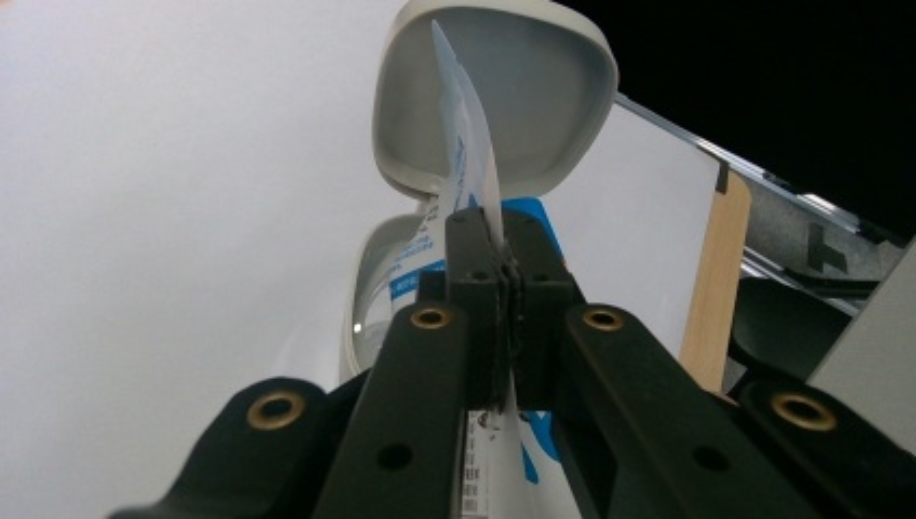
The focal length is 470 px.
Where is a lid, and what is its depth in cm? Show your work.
Location: (532, 50)
Edge pixels: (376, 99), (612, 99)
Size in the image = 612 − 376 = 236 px
True size ≈ 7.5 cm
Distance from the camera = focal length × true size ÷ size in the image = 470 × 7.5 ÷ 236 = 14.9 cm
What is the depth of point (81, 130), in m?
0.28
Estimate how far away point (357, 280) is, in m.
0.16
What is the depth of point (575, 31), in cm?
12.8
